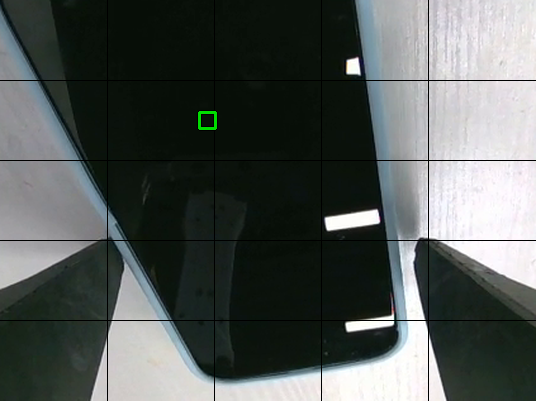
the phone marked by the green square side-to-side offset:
1.3 cm left
